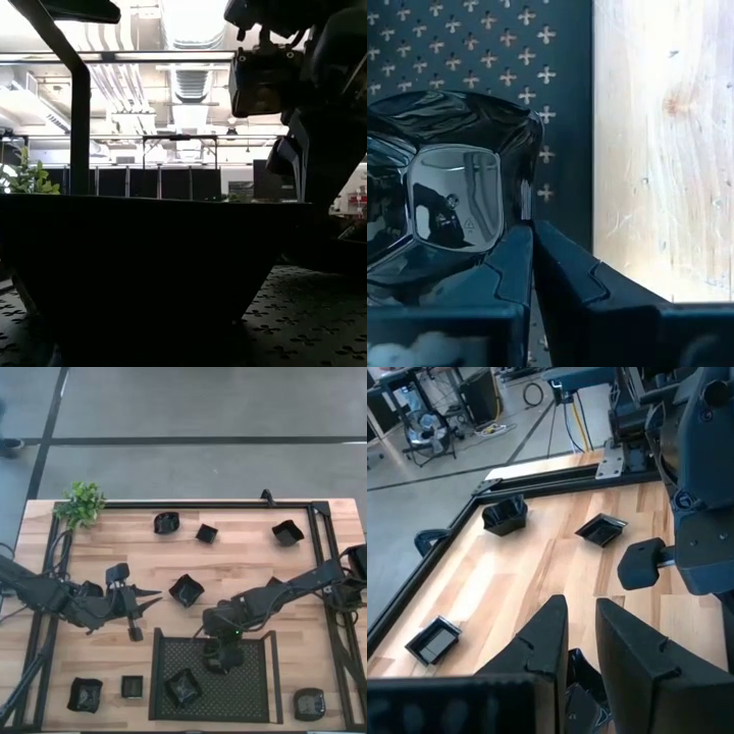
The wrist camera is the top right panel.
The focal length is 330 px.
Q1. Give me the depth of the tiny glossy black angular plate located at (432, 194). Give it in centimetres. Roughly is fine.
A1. Close to 13 cm.

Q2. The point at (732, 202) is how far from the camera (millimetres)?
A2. Roughly 131 mm from the viewpoint.

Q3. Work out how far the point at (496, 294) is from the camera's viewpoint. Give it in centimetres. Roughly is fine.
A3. Somewhere near 6 cm.

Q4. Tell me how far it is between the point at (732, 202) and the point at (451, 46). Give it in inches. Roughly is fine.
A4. Approximately 5 in.

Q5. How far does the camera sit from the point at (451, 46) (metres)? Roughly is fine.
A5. I'd estimate 0.14 m.

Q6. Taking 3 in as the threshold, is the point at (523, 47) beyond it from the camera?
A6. Yes

